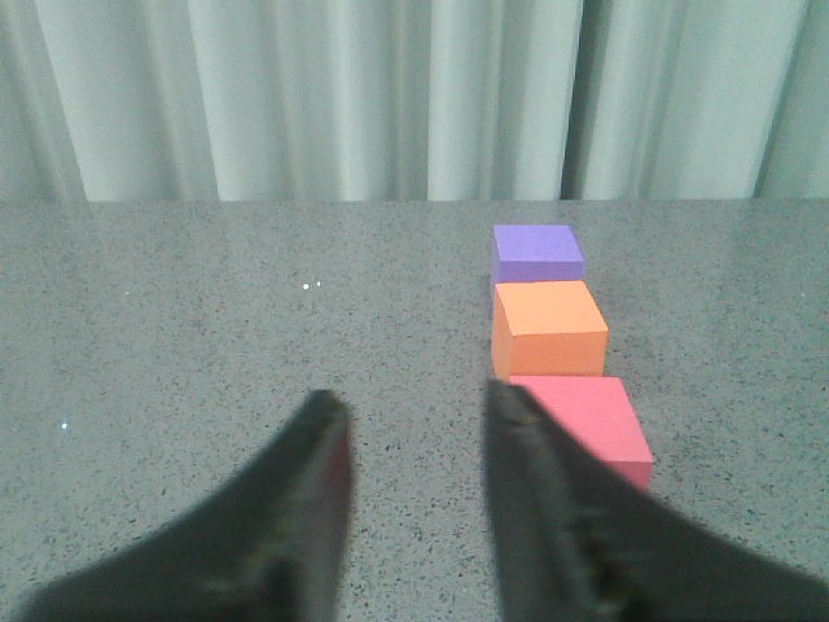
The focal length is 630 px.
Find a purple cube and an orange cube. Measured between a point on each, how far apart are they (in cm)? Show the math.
Purple cube: pixel (527, 252), depth: about 47.4 cm
Orange cube: pixel (551, 331), depth: about 38.5 cm
Difference across the image: about 5.2 cm
Depth difference = 47.4 - 38.5 = 8.9 cm
Distance = sqrt(difference across the image^2 + depth difference^2) = sqrt(5.2^2 + 8.9^2) = 10.3 cm
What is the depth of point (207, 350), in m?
0.469
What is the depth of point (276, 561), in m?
0.067
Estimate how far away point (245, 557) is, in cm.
6.5
